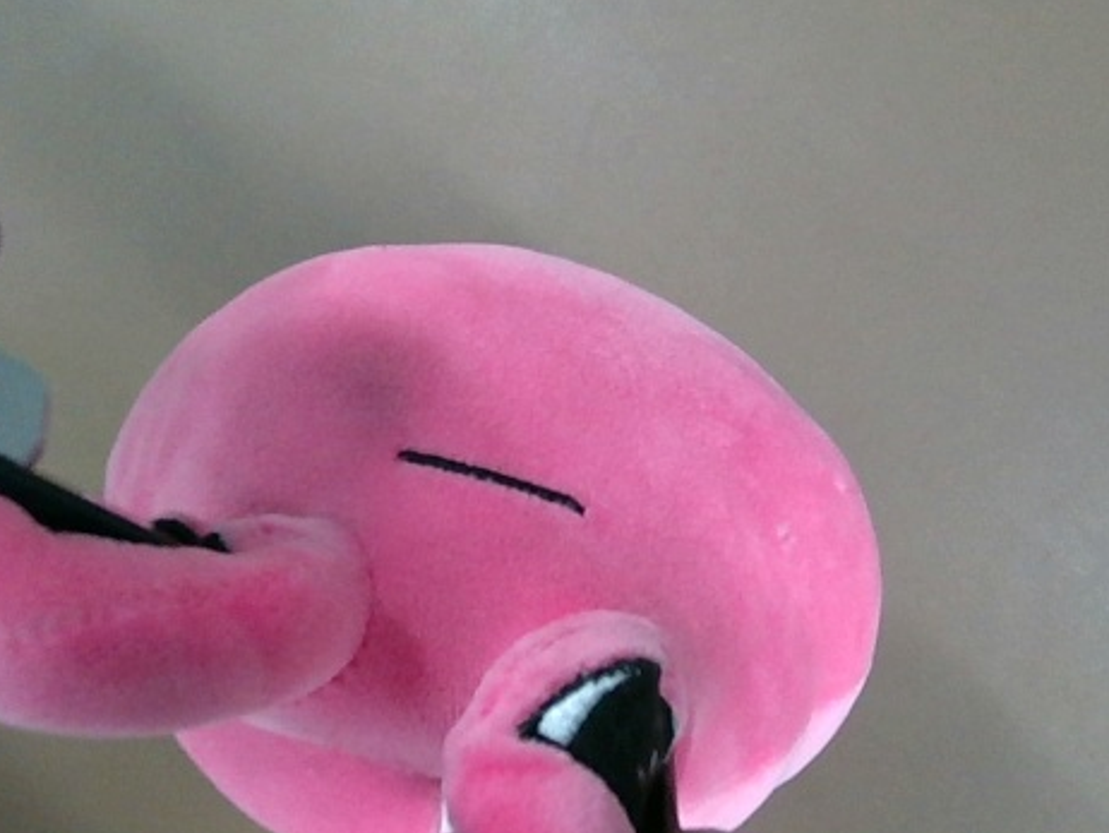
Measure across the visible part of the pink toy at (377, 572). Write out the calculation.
Actual span ≈ 12.5 cm
Edges: (250, 812), (546, 257)
Span in pixels = √((546 − 250)² + (812 − 257)²) = 629 px
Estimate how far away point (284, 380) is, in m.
0.167
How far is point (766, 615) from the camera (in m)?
0.164
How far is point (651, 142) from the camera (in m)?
0.541
